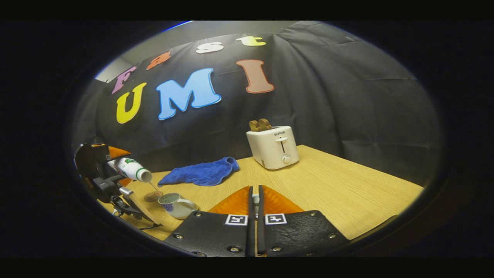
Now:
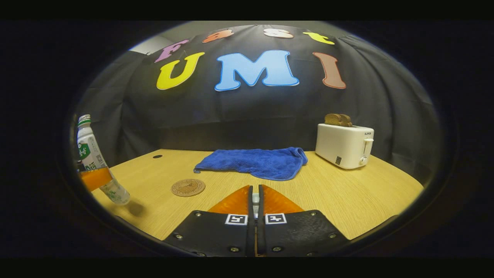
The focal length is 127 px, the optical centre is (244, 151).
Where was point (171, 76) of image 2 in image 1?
[125, 110]
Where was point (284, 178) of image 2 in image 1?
[213, 183]
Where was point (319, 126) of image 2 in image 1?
[247, 134]
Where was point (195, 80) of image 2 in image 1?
[144, 111]
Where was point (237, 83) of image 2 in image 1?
[173, 110]
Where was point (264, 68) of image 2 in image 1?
[192, 92]
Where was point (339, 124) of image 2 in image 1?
[257, 129]
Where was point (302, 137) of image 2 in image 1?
[239, 146]
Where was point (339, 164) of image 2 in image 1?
[265, 166]
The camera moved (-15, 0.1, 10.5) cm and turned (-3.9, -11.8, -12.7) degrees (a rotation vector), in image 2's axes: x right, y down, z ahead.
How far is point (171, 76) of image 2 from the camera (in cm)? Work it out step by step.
In image 1: (125, 110)
Lens distortion: too large to triangulate
Depth: about 54.7 cm
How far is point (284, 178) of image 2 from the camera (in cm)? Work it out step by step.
In image 1: (213, 183)
Lens distortion: too large to triangulate
Depth: about 32.2 cm
